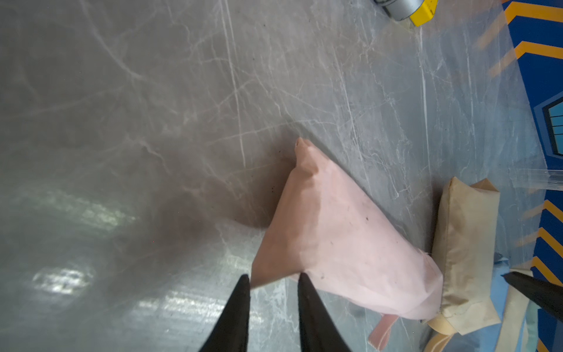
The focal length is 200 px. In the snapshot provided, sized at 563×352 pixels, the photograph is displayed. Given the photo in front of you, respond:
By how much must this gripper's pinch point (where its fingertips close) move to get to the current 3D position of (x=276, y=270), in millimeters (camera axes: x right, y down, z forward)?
(1, -8, -4)

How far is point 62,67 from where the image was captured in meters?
0.08

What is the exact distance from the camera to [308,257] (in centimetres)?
9.3

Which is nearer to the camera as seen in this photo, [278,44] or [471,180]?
[278,44]

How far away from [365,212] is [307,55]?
10.8cm

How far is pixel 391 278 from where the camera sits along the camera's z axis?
0.408ft

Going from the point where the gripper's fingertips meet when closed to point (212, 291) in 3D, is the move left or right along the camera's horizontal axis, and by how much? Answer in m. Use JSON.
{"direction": "left", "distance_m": 0.038}

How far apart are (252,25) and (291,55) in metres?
0.03

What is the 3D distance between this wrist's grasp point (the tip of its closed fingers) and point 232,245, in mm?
38

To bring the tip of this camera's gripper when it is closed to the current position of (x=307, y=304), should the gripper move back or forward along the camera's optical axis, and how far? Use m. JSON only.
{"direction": "back", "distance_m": 0.021}

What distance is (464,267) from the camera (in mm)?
214

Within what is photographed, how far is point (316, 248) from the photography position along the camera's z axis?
96 millimetres

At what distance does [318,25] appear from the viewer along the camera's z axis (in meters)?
0.14

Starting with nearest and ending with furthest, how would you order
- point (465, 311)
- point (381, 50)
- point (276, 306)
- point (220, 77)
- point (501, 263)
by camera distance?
point (220, 77) < point (276, 306) < point (381, 50) < point (465, 311) < point (501, 263)

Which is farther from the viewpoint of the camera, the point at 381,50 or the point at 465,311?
the point at 465,311

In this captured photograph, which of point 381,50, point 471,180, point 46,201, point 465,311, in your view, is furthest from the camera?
point 471,180

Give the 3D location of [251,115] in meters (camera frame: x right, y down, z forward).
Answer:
(-0.015, -0.033, 0.122)

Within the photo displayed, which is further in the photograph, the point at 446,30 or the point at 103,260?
the point at 446,30

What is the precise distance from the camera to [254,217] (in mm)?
128

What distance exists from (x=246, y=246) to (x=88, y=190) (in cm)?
8.4

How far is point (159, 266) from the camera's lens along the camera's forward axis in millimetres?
103

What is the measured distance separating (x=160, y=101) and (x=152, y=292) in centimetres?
9.2

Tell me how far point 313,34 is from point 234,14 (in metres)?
0.06

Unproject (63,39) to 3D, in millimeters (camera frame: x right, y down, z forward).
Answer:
(-88, -52, 81)

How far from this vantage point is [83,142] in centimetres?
8.6

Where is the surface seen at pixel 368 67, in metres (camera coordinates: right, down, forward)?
(0.081, -0.085, 0.171)

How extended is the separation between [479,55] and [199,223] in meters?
0.42
